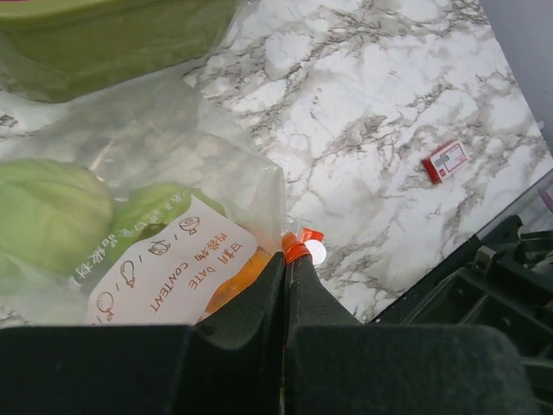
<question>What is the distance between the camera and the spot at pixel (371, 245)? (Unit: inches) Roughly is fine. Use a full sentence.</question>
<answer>From the viewpoint of this photo, the spot at pixel (371, 245) is 18 in away.</answer>
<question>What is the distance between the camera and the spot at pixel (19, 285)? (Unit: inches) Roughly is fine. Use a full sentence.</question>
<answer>From the viewpoint of this photo, the spot at pixel (19, 285) is 12 in away.</answer>
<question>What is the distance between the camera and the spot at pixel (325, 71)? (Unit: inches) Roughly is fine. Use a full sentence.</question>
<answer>From the viewpoint of this photo, the spot at pixel (325, 71) is 18 in away.</answer>
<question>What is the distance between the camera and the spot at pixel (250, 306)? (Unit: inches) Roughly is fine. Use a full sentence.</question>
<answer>From the viewpoint of this photo, the spot at pixel (250, 306) is 4 in away.</answer>
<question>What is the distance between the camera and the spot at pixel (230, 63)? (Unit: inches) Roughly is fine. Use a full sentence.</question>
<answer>From the viewpoint of this photo, the spot at pixel (230, 63) is 17 in away.</answer>
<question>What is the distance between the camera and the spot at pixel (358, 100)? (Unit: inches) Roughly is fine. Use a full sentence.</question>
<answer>From the viewpoint of this photo, the spot at pixel (358, 100) is 19 in away.</answer>
